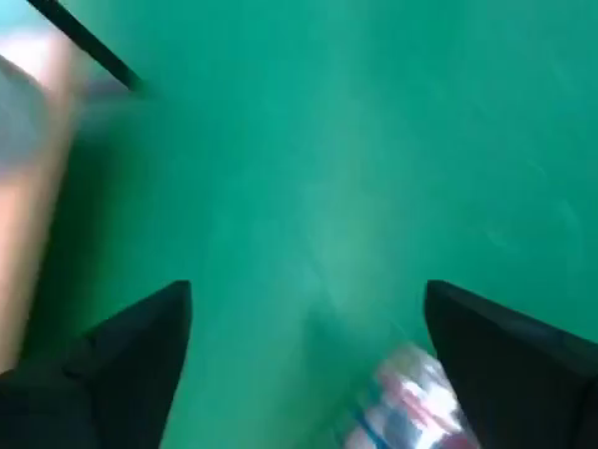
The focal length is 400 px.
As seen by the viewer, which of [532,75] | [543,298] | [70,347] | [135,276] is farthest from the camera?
[135,276]

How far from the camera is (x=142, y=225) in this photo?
8.22 inches

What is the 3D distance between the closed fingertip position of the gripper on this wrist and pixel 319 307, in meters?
0.066

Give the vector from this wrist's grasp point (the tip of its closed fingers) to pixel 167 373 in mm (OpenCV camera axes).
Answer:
(-31, 12, -24)

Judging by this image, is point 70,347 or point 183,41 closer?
point 70,347

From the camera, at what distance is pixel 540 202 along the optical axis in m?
0.163

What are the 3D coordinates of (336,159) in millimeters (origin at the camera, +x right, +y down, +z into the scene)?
(17, -30, 190)

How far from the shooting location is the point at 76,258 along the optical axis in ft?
0.704

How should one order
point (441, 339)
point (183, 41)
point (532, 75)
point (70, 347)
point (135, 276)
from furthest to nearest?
point (183, 41) → point (135, 276) → point (532, 75) → point (441, 339) → point (70, 347)

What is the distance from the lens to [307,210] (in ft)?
0.615

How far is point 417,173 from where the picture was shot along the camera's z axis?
0.179m

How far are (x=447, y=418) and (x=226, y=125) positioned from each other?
0.167 meters

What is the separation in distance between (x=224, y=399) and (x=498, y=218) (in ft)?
0.449

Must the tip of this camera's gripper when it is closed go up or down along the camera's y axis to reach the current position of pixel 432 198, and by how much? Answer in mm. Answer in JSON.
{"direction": "up", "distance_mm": 31}

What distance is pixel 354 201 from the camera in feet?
0.599

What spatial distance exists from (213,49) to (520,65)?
155mm

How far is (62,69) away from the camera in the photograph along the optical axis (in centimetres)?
18.8

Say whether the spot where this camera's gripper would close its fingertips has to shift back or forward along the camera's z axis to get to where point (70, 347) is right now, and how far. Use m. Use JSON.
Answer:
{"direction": "back", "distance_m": 0.044}

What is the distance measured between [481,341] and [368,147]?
0.392ft

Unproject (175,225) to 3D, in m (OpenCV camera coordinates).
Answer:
(-0.064, 0.000, 0.204)

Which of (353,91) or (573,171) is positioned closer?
(573,171)

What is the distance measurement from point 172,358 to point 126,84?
0.631ft

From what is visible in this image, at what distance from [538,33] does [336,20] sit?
0.092 m

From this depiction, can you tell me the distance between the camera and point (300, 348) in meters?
0.171

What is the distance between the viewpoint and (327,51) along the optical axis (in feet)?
0.681

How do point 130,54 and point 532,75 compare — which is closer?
point 532,75

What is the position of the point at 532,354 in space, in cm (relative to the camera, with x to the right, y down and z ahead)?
(4.0, 2.2, 7.1)
